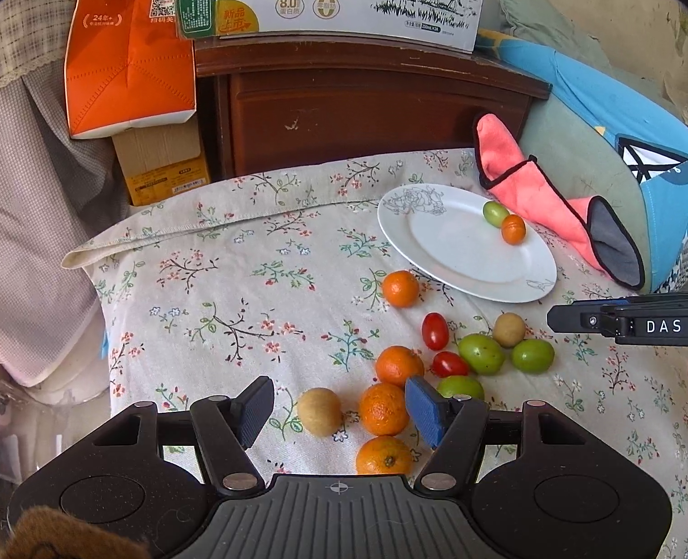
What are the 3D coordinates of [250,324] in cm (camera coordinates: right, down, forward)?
(-7.0, 3.3, 24.5)

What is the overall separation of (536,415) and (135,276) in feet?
1.016

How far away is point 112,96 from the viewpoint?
286mm

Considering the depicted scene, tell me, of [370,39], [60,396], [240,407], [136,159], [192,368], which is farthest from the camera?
[60,396]

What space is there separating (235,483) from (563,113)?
1.890 ft

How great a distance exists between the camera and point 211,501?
5.1 cm

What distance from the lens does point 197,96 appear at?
1.152 feet

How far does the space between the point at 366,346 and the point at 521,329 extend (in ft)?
0.408

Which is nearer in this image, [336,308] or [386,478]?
[386,478]

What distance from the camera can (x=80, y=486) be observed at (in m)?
0.044

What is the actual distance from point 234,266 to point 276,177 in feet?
0.366

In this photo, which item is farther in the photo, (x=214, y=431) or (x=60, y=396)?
(x=60, y=396)

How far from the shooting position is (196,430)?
7.7 centimetres

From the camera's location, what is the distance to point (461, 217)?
37.7cm

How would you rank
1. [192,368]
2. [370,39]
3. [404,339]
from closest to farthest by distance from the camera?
[192,368] → [404,339] → [370,39]

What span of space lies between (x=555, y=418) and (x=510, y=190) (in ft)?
1.390

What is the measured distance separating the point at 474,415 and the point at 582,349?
0.253m

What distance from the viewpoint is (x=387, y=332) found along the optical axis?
0.252 meters

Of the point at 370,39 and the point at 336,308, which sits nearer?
the point at 336,308

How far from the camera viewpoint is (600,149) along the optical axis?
353 millimetres

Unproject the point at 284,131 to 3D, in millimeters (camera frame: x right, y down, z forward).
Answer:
(-63, -160, 337)

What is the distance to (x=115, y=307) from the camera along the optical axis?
0.250 m

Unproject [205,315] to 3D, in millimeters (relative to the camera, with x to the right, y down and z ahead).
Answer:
(-106, 27, 244)
